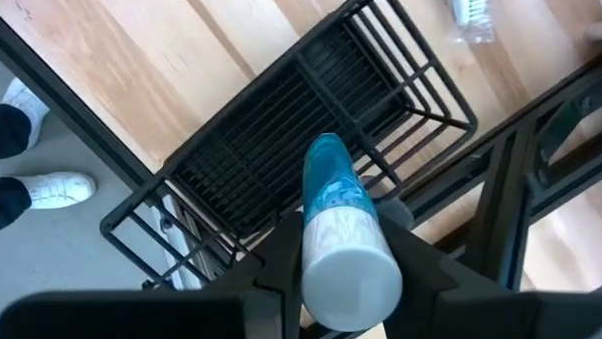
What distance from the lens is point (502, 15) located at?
0.213 metres

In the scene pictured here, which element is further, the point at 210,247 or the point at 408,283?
the point at 210,247

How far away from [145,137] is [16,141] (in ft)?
3.220

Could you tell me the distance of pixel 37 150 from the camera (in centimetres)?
104.2

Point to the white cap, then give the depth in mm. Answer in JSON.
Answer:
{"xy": [351, 273], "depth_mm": 70}

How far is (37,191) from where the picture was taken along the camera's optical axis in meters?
1.030

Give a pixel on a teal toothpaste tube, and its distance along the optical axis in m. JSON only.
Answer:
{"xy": [331, 203], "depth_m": 0.088}

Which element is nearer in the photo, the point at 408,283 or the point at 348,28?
the point at 408,283

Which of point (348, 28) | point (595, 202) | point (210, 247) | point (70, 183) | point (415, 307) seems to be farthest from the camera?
point (70, 183)

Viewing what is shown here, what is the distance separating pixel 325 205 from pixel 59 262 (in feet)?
4.647

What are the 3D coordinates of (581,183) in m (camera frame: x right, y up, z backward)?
(0.205, -0.010, -0.229)

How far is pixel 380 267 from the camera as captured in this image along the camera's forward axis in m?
0.070

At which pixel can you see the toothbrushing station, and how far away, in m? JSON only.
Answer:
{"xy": [287, 130], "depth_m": 0.215}

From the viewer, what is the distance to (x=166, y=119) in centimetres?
22.5

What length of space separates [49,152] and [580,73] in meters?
1.303

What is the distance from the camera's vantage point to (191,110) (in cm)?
22.4

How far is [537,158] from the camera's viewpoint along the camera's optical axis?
0.188m

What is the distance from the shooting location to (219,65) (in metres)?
0.215

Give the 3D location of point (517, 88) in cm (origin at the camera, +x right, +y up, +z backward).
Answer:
(15.6, 5.8, -22.8)

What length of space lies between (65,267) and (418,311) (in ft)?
4.720
